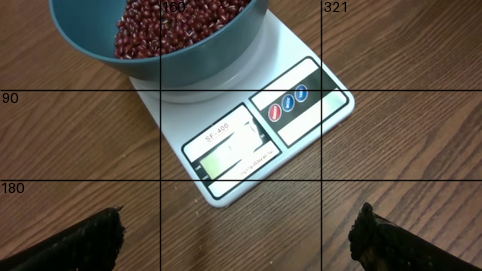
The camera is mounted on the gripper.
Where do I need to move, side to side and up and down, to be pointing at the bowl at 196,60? To point right at the bowl at 196,60, I need to shift 2.8 centimetres to the left and 4.7 centimetres up.
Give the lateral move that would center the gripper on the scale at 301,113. Taken left-right from the claw, the scale at 301,113 is located 5.1 centimetres to the right.
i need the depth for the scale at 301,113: The scene depth at the scale at 301,113 is 20.8 centimetres.
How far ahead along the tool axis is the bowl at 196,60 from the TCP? To be level with the bowl at 196,60, the gripper must still advance 9.3 centimetres.
